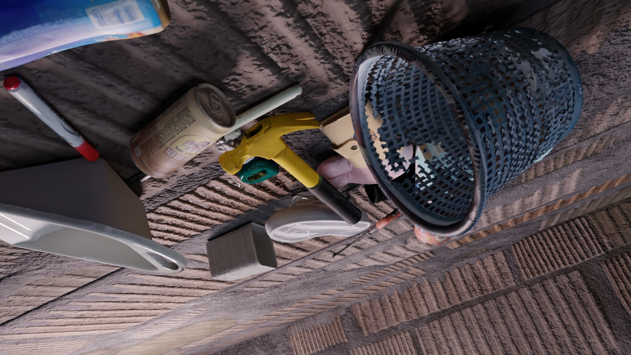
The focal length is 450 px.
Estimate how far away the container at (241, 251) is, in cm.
92.4
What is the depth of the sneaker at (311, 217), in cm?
81.8
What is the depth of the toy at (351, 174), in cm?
73.6
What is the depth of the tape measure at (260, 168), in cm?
67.3
